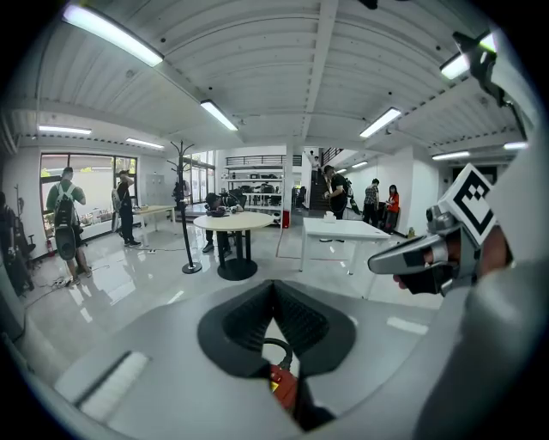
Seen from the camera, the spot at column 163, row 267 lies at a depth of 1.45 metres.
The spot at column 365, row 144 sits 2.98 metres from the camera.
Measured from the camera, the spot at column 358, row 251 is 1.41 metres away.
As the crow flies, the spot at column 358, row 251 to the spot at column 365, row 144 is 3.43 metres.
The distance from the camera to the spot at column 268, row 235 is 2.97 metres.
